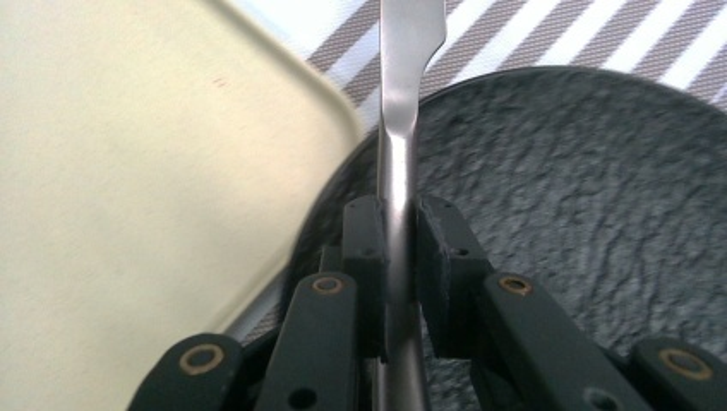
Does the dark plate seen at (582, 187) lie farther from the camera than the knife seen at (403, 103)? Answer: yep
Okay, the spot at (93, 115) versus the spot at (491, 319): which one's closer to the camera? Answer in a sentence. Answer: The spot at (491, 319) is closer.
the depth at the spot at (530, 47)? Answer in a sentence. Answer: I'd say 0.170 m.
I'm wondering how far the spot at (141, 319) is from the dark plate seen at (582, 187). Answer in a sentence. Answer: My estimate is 0.186 m.
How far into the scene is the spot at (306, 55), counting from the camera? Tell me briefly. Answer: 0.172 m or so.
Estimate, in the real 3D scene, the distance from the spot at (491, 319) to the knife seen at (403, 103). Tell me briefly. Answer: Around 0.069 m.
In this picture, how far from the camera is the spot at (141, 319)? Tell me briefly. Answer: 0.153 m or so.
